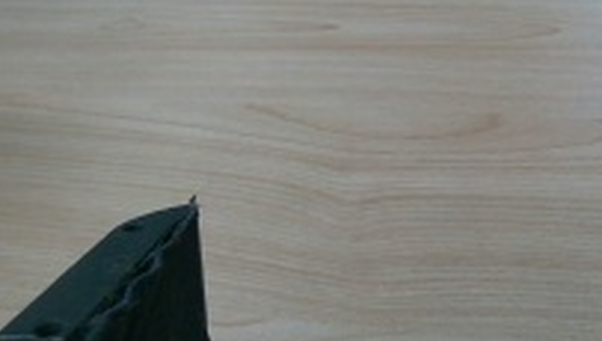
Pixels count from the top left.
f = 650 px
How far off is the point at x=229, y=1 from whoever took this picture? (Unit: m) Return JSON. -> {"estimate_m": 0.322}
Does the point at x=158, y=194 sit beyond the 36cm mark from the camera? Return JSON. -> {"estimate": false}
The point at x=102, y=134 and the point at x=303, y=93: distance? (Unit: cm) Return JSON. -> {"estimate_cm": 7.9}
